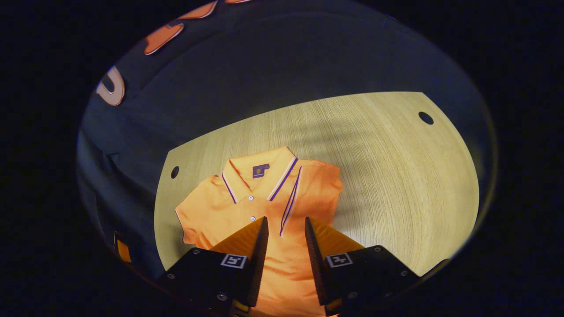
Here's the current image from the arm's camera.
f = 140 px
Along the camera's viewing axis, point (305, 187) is 22.3 centimetres out.
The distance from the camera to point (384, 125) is 24.4 centimetres.
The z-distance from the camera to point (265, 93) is 31.6 centimetres.
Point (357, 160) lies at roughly 22.9 centimetres from the camera.
